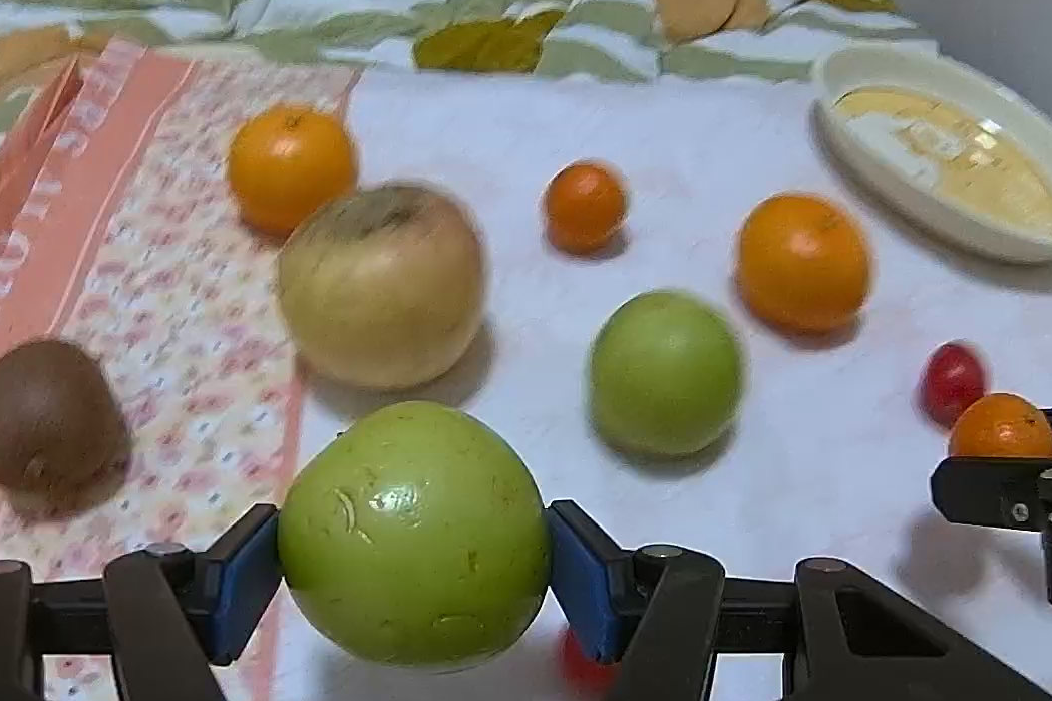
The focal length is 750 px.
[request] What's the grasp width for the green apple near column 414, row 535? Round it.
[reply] I'd estimate 2 inches.
